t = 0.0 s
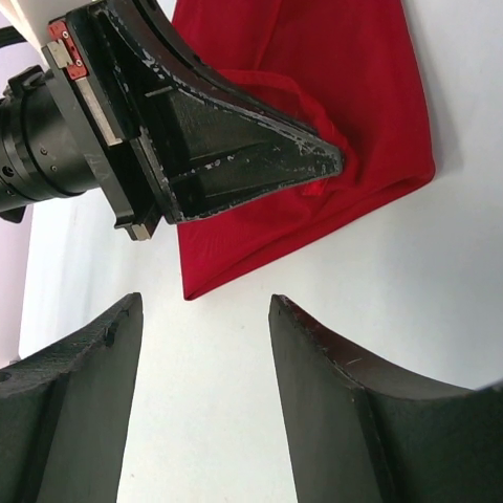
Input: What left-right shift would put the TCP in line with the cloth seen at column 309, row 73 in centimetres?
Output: right by 6.3
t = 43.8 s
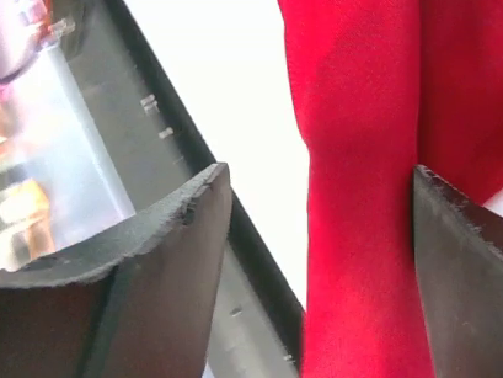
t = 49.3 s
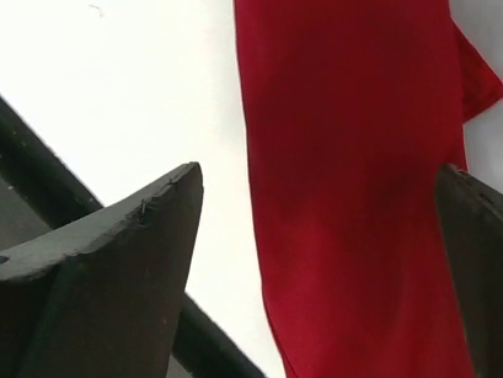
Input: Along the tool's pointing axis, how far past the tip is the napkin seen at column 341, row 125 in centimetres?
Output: 1.3
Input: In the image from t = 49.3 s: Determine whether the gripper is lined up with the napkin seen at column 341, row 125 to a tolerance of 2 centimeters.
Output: Yes
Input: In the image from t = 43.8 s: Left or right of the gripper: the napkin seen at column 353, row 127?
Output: right
